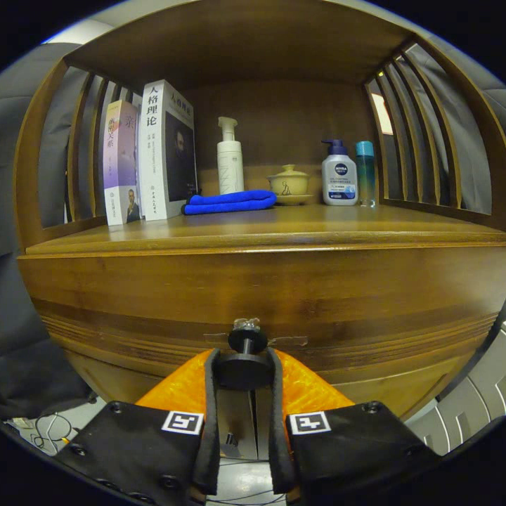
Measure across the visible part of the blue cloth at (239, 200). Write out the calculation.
Actual size ≈ 13.5 cm
Edges: (184, 205), (276, 198)
Size in the image = sqrt((276 - 184)^2 + (205 - 198)^2) = 92 px
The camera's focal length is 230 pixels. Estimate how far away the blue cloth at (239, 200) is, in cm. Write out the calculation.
Depth = focal length * actual size / size in the image = 230 * 13.5 / 92 = 33.8 cm
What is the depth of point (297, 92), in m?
0.38
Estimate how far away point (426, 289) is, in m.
0.13
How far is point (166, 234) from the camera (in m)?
0.17
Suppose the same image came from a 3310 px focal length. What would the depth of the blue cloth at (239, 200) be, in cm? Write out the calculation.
Depth = focal length * actual size / size in the image = 3310 * 13.5 / 92 = 485.7 cm
